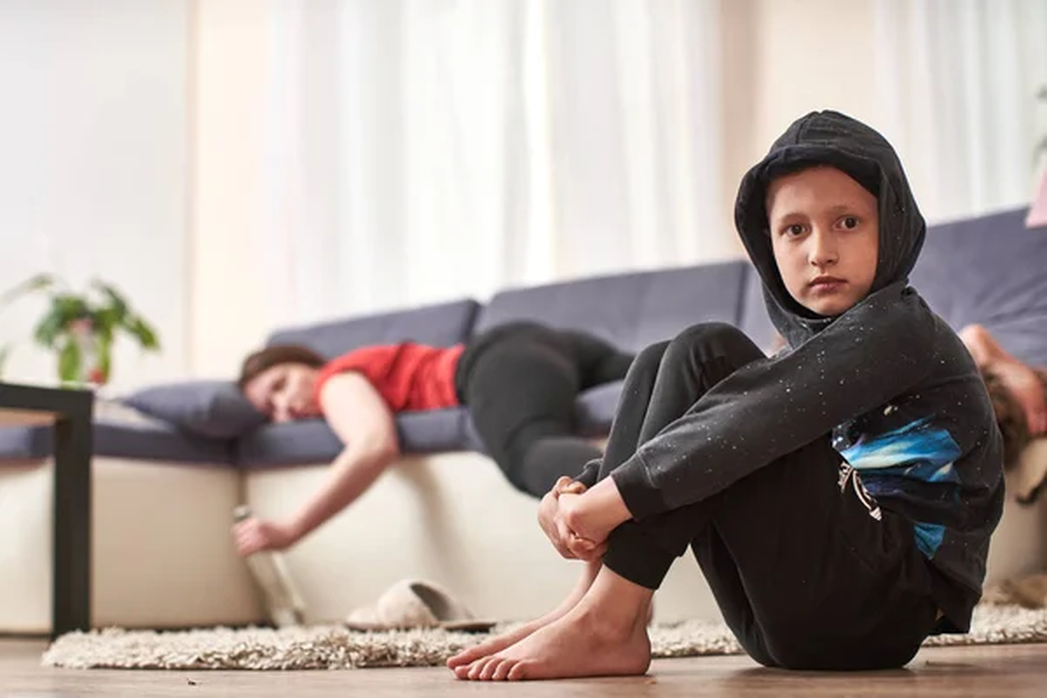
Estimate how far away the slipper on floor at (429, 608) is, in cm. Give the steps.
Edge pixels: (345, 621), (495, 623)
True size ≈ 25.7 cm
Apparent size = √((495 - 345)² + (623 - 621)²) = 150 px
Focal length ≈ 1380 px
Distance from the camera = focal length × true size / apparent size = 1380 × 25.7 / 150 = 236.4 cm
